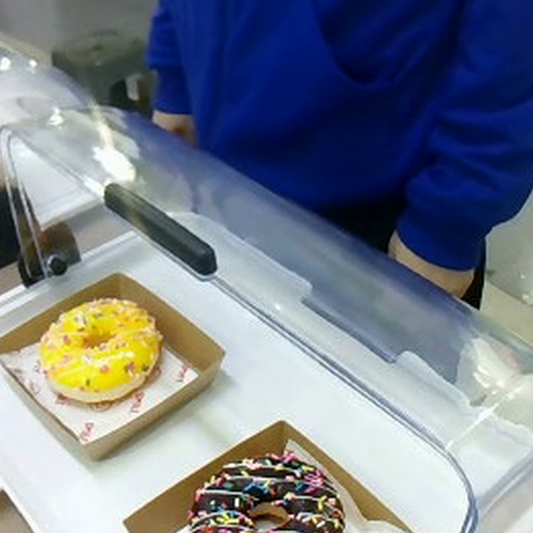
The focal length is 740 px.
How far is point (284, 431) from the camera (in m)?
0.49
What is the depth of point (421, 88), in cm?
53.5
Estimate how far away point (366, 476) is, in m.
0.49
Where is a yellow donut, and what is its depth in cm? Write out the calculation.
Pixel: (101, 350)
Endpoints: (48, 377), (154, 324)
Apparent size = sqrt((154 - 48)^2 + (377 - 324)^2) = 119 px
True size ≈ 9.1 cm
Distance from the camera = focal length * true size / apparent size = 740 * 9.1 / 119 = 56.6 cm
